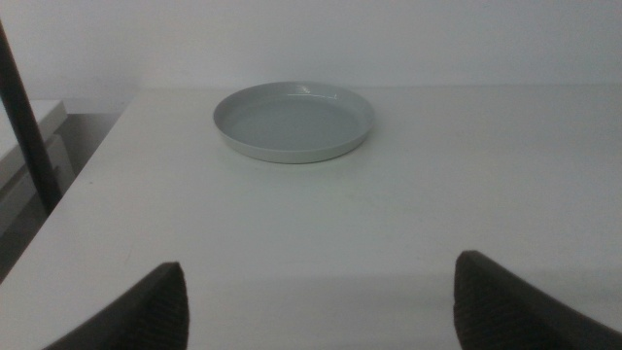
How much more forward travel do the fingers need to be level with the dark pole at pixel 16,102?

Approximately 10.2in.

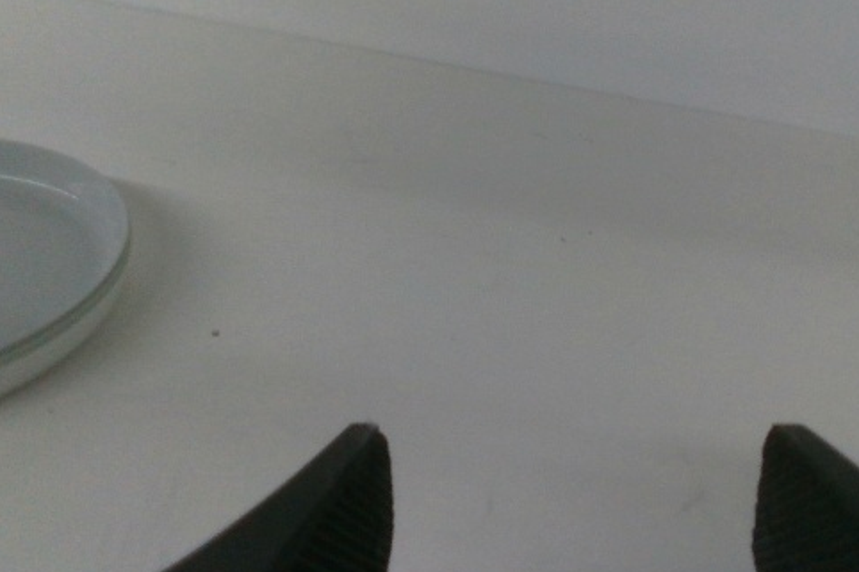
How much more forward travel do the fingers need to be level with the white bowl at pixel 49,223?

Approximately 10.4in.

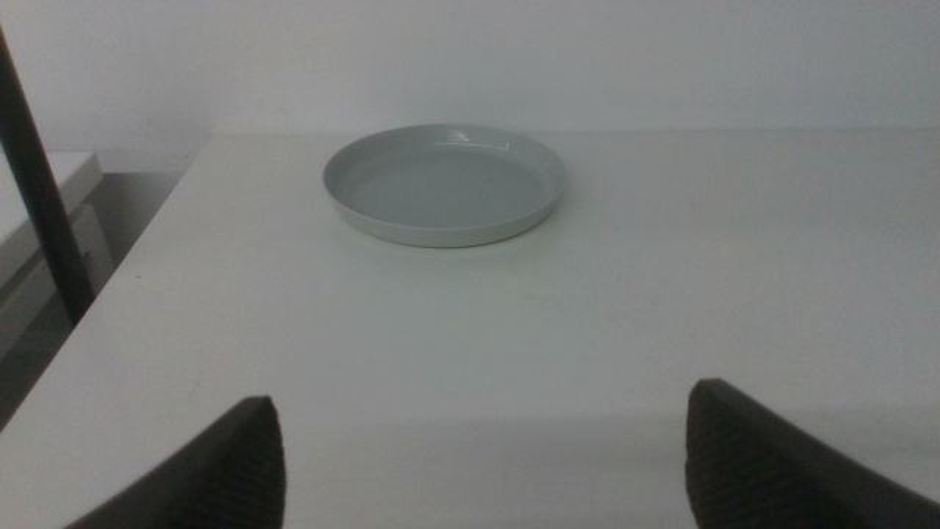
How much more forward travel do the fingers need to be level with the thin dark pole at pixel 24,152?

Approximately 10.2in.

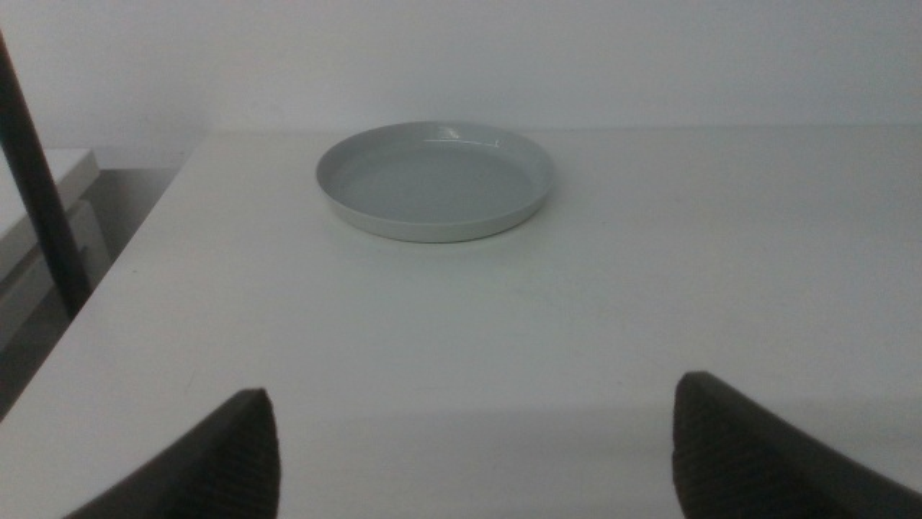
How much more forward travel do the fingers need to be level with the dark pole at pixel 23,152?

Approximately 10.2in.

